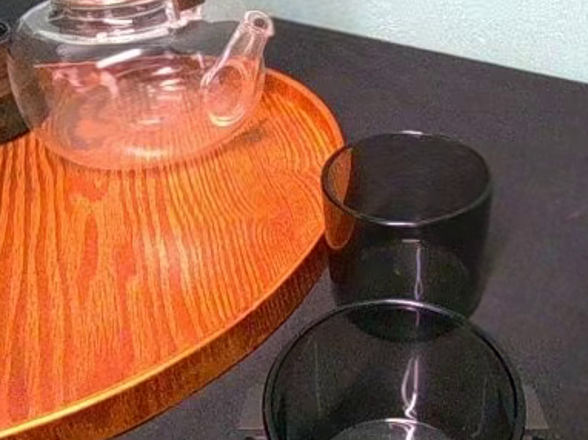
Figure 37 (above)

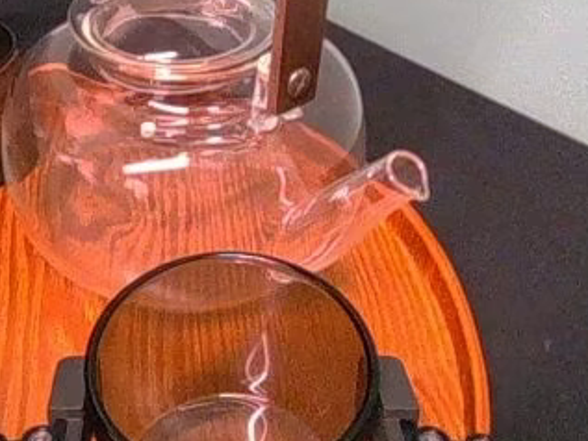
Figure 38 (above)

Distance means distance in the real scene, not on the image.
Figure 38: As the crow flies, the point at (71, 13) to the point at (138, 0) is 2.7 cm.
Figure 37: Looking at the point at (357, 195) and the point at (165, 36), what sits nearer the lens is the point at (357, 195).
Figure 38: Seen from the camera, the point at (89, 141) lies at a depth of 23.9 cm.
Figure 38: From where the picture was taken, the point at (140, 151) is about 23.5 cm away.
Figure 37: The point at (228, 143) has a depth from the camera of 36.9 cm.
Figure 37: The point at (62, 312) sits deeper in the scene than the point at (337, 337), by 8.2 cm.
